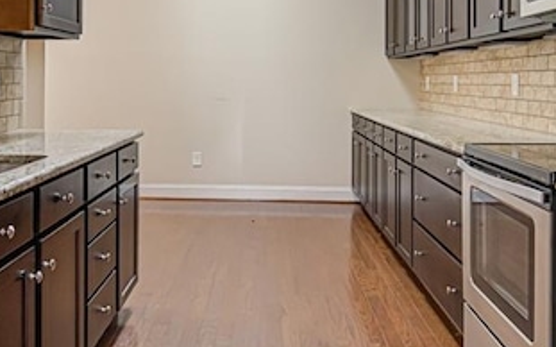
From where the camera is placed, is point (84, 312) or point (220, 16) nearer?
point (84, 312)

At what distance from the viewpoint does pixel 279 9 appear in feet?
18.2

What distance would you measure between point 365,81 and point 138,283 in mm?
3088

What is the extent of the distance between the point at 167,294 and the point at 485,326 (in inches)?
66.8

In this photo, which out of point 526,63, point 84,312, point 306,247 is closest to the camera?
point 84,312

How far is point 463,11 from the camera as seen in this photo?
336 centimetres

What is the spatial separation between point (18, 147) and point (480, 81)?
10.0ft

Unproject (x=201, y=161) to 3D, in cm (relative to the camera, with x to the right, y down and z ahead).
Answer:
(-74, -12, 571)

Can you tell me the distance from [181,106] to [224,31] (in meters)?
0.81

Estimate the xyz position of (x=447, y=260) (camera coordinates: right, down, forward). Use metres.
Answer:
(0.74, 0.37, 2.85)

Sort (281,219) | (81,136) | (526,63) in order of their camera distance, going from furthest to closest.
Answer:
(281,219), (526,63), (81,136)

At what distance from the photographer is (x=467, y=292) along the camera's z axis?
2490 millimetres

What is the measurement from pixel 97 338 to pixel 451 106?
3.36m

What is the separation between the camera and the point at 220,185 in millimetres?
5761

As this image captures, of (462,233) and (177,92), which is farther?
(177,92)

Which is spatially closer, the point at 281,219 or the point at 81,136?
the point at 81,136

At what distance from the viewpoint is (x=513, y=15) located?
2720 millimetres

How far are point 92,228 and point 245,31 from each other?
3.64 meters

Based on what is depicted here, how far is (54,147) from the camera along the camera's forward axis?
2.32 m

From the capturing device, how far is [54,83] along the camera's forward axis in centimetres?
556

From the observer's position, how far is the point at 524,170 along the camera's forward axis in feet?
6.30

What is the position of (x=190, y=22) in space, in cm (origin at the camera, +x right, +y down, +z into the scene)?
(-82, -142, 551)

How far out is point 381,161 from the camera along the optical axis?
4336 mm
